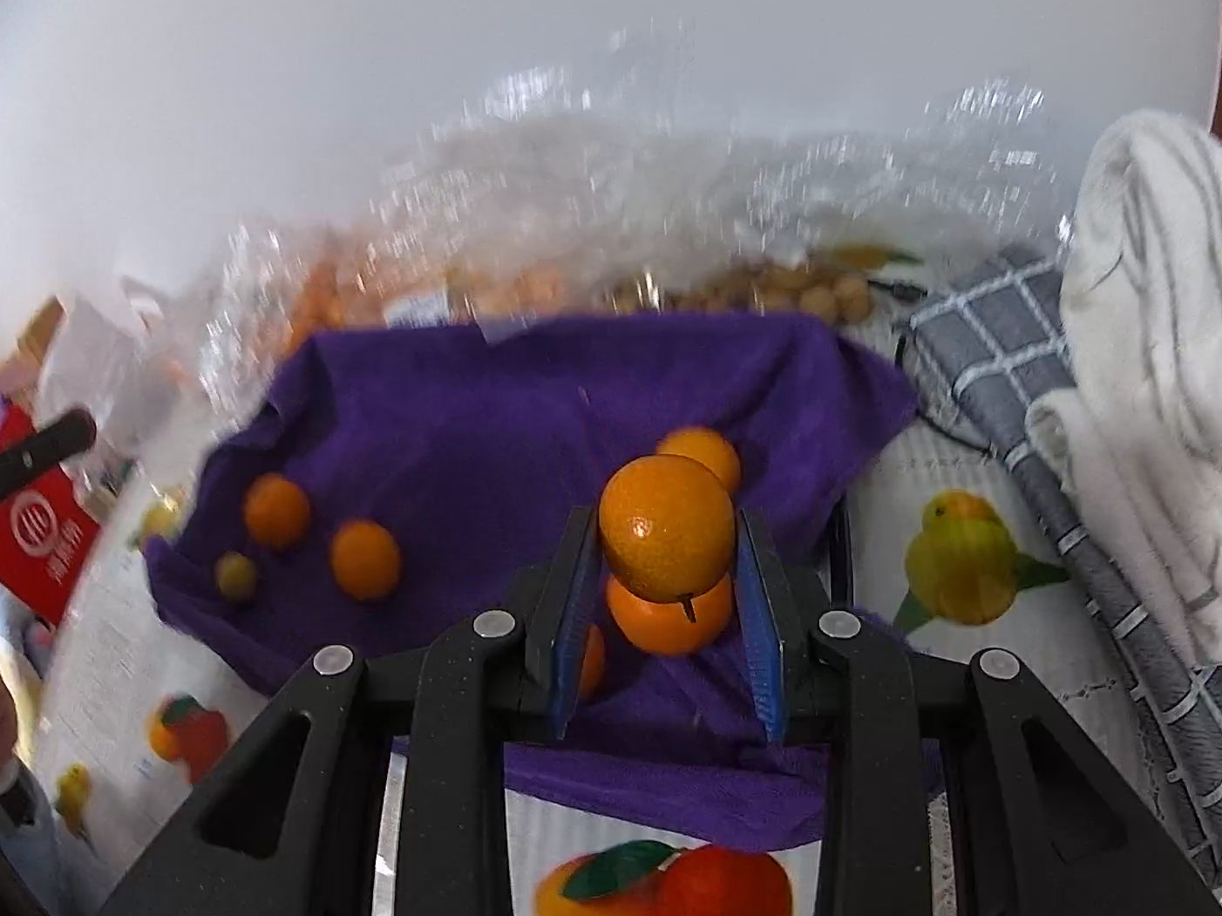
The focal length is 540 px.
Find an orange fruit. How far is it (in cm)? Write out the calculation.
Location: (662, 511)
Endpoints: (650, 456), (686, 598)
Size in pixels = √((686 − 650)² + (598 − 456)²) = 146 px
Real size ≈ 3.1 cm
Distance = focal length × real size / size in pixels = 540 × 3.1 / 146 = 11.5 cm
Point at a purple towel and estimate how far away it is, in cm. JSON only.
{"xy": [444, 437], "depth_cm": 26.8}
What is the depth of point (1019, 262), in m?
0.236
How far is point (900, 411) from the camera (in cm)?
23.6
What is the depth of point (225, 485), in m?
0.231
